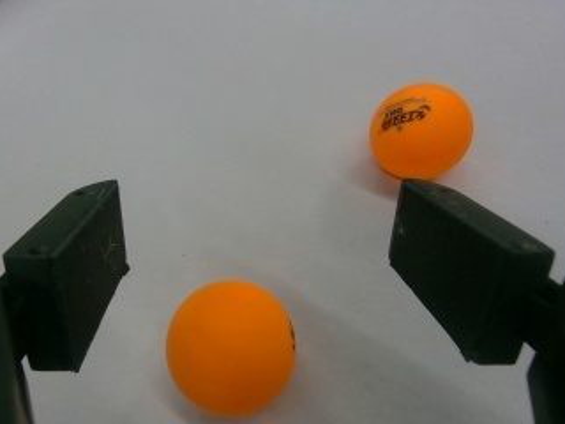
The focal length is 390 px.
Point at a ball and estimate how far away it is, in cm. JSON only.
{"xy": [230, 338], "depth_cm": 10.7}
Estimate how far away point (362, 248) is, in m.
0.151
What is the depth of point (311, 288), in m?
0.144
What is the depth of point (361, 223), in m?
0.158
